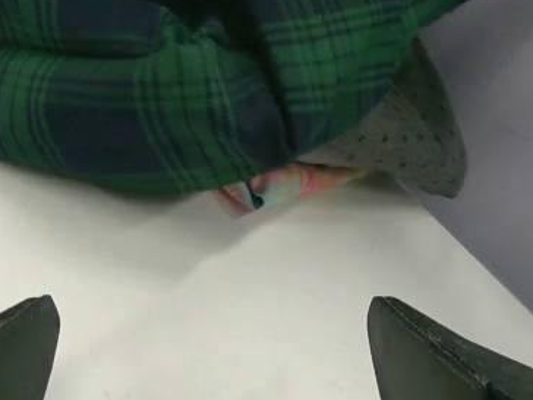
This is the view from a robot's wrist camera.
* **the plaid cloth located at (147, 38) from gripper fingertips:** 148 mm.
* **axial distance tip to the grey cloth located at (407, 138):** 198 mm.
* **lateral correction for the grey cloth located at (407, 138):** Right.
